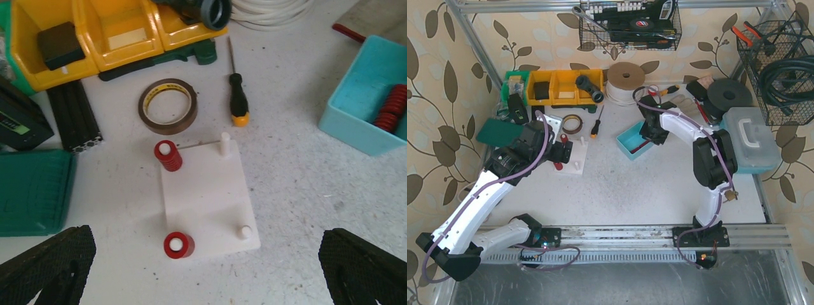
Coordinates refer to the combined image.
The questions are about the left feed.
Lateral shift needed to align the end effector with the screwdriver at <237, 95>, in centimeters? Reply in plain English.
Lining my fingers up with the screwdriver at <237, 95> takes a sideways move of 4.3 centimeters to the right.

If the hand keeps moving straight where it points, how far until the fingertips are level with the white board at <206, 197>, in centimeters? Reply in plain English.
The axial distance from the jaws to the white board at <206, 197> is 21.9 centimeters.

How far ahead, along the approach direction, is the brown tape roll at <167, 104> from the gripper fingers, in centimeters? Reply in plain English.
Measured along the approach axis, the fingertips are short of the brown tape roll at <167, 104> by 35.3 centimeters.

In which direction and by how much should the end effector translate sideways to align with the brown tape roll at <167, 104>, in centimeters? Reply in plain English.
The TCP must translate sideways to align with the brown tape roll at <167, 104>, by 7.3 centimeters to the left.

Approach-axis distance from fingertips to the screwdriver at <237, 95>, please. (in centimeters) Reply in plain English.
The axial distance from the jaws to the screwdriver at <237, 95> is 32.5 centimeters.

